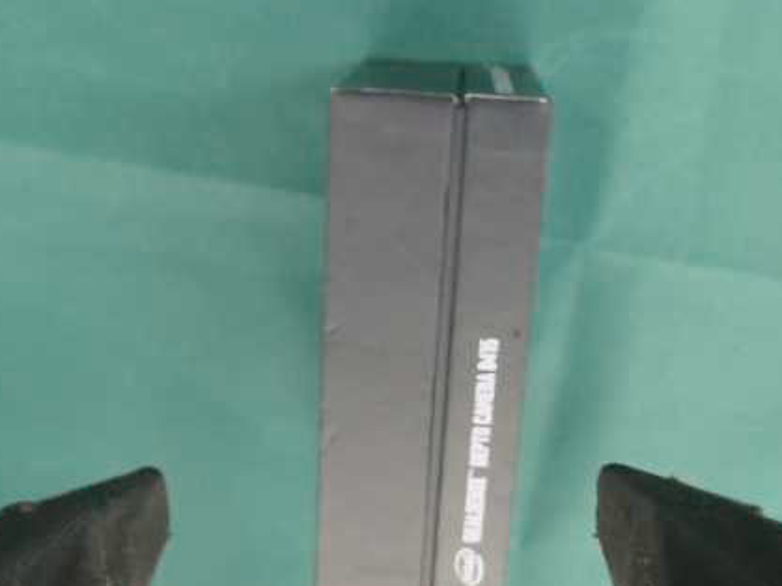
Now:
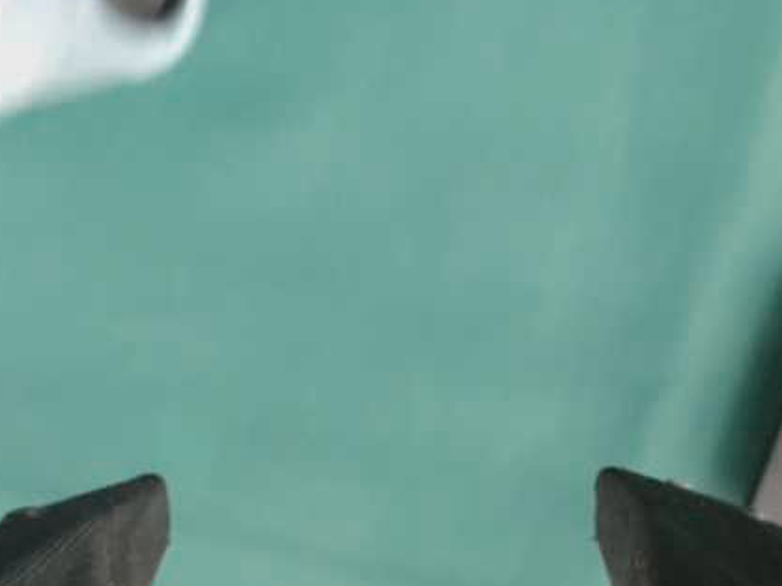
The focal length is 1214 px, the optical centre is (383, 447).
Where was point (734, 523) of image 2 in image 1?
on the gripper
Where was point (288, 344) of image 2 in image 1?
out of view
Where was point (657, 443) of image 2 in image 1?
out of view
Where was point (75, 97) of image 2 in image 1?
out of view
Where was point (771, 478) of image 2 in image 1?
out of view
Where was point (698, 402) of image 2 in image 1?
out of view
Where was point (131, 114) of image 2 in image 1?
out of view
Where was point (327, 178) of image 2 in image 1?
out of view
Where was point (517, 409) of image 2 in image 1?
out of view
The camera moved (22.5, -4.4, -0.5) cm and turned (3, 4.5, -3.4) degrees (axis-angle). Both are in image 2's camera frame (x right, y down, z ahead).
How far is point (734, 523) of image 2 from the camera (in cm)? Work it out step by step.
In image 1: it moves with the camera, so can't triangulate
Depth by eye: about 12.3 cm
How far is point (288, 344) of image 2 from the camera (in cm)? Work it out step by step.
In image 1: out of view, so can't triangulate
Depth by eye: about 38.5 cm
